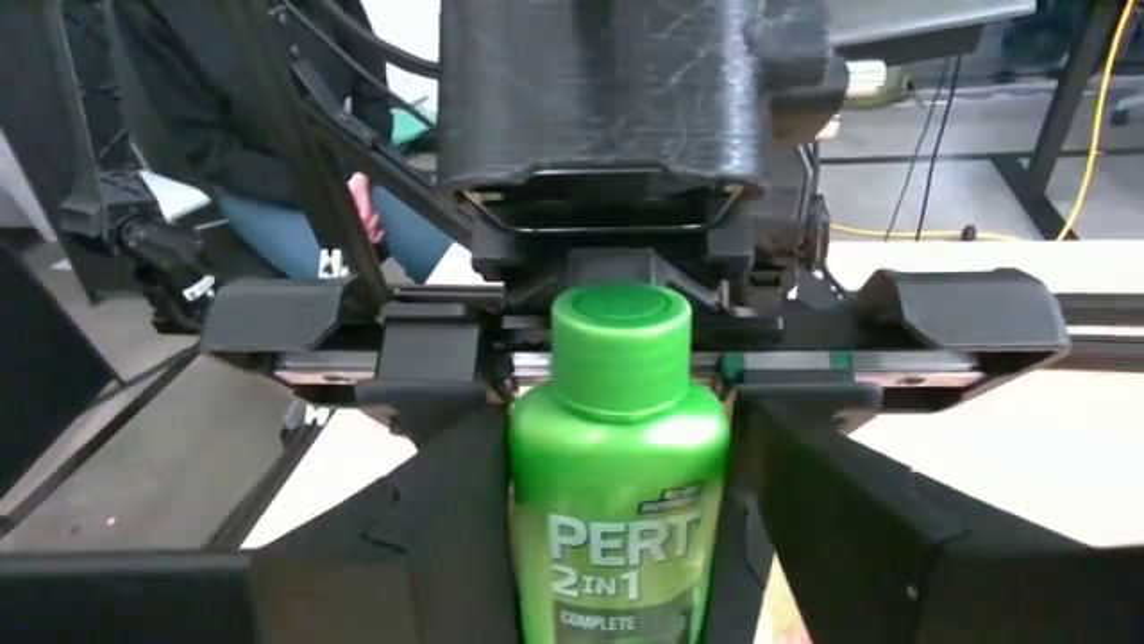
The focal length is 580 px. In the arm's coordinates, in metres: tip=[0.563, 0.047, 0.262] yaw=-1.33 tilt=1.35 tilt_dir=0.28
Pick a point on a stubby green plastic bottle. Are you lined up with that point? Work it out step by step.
Stubby green plastic bottle: pixel (619, 483)
Going straight down, the gripper lands at: (638, 420)
Error right in the picture ~ -0.004 m
Error up in the picture ~ -0.024 m
Picture right, in the arm's axes = (cos(yaw), sin(yaw)) = (cos(-1.33), sin(-1.33)) = (0.238, -0.971)
Picture up, in the arm's axes = (-sin(yaw), cos(yaw)) = (0.971, 0.238)
Move = error right * picture right + error up * picture up = -0.004 * (0.238, -0.971) + (-0.024) * (0.971, 0.238) = (-0.024, -0.002) m
New position = tip + move = (0.563, 0.047) + (-0.024, -0.002) = (0.539, 0.045) m
Length of the move = sqrt((-0.024)**2 + (-0.002)**2) = 0.024 m
Lined up (within 0.02 m)? 0.024 >= 0.02, so no
